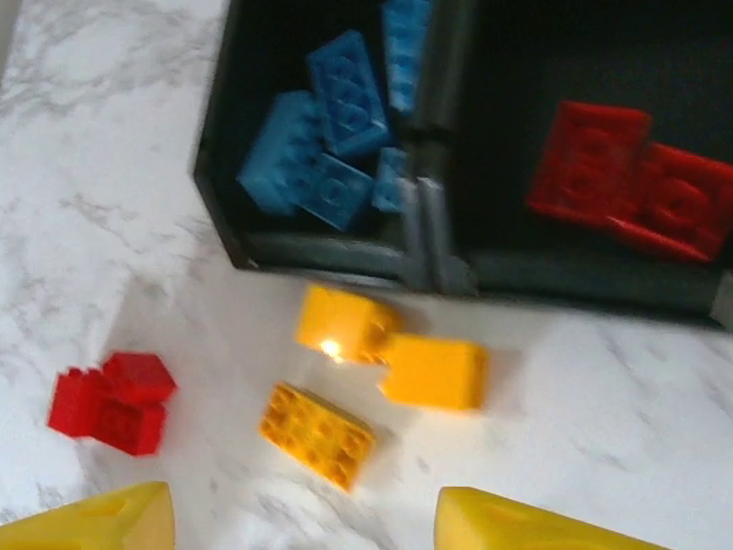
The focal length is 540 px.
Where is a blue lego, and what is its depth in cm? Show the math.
Position in the image: (276, 175)
Opposite edges: (260, 206), (313, 98)
Span in pixels = √((313 - 260)² + (206 - 98)²) = 120 px
Physical span ≈ 6.7 cm
Depth = focal length × physical span / span in pixels = 540 × 6.7 / 120 = 30.1 cm
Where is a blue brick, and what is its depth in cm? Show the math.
Position in the image: (354, 120)
Opposite edges: (319, 102), (377, 87)
Span in pixels = √((377 - 319)² + (102 - 87)²) = 60 px
Physical span ≈ 3.2 cm
Depth = focal length × physical span / span in pixels = 540 × 3.2 / 60 = 28.8 cm
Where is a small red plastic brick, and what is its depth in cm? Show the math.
Position in the image: (594, 144)
Opposite edges: (567, 221), (608, 106)
Span in pixels = √((608 - 567)² + (221 - 106)²) = 122 px
Physical span ≈ 5.1 cm
Depth = focal length × physical span / span in pixels = 540 × 5.1 / 122 = 22.6 cm
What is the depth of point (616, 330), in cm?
23.7
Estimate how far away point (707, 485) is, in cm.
21.4
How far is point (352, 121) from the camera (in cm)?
29.1
